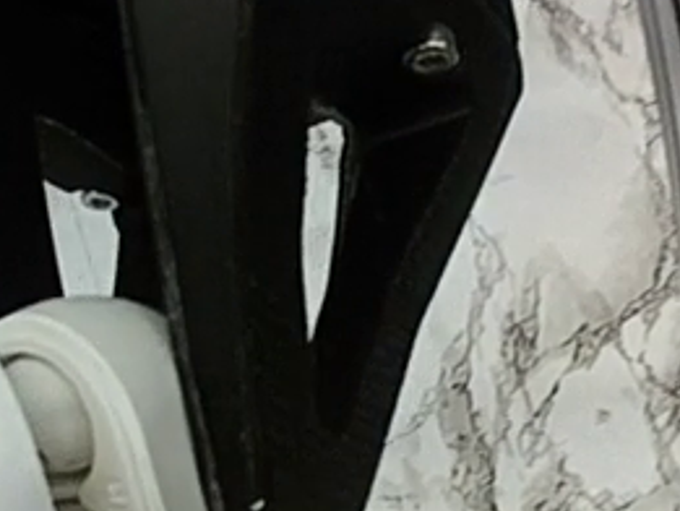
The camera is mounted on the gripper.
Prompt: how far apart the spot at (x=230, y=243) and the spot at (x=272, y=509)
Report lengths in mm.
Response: 24

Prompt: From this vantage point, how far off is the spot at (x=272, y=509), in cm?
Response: 7.8

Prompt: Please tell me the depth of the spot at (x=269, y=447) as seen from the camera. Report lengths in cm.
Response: 7.8

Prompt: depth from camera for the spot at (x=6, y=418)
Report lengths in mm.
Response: 69

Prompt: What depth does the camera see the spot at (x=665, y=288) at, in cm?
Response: 33.5

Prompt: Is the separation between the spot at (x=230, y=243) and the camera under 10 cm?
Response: Yep.

